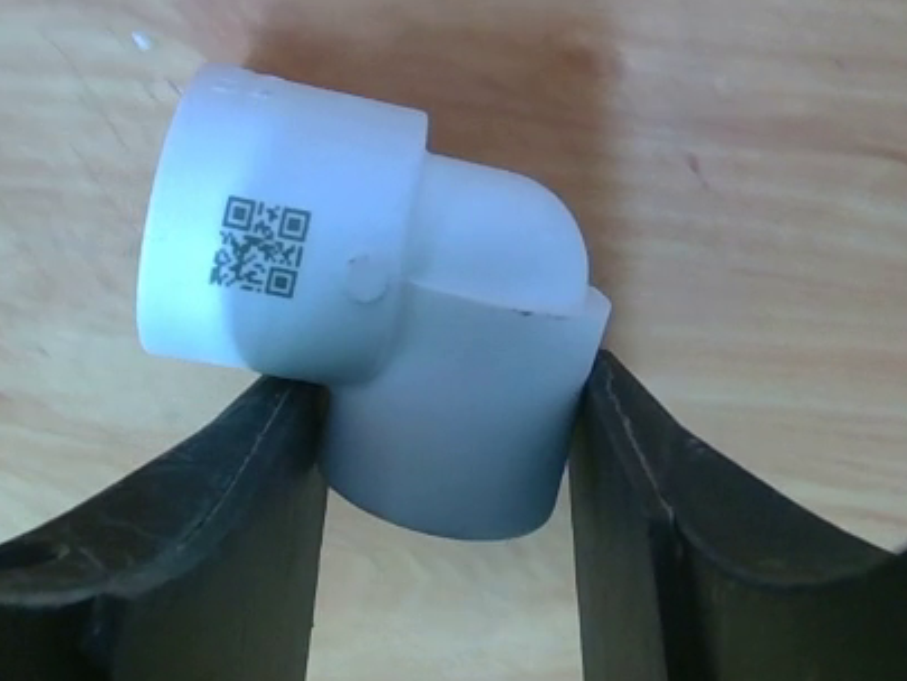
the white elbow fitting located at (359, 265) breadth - 5.5 cm
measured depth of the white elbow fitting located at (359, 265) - 10.9 cm
